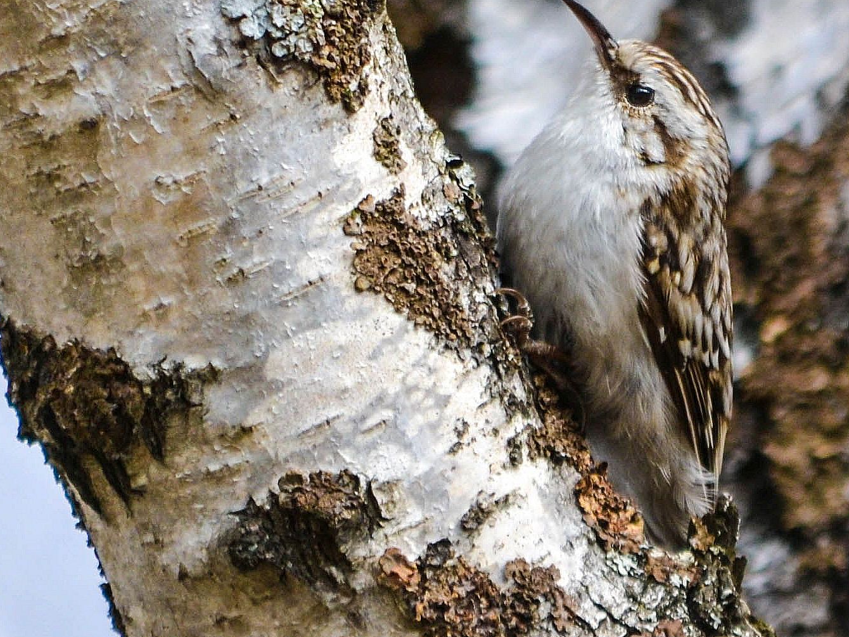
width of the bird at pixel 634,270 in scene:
4 cm
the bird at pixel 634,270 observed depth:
42 cm
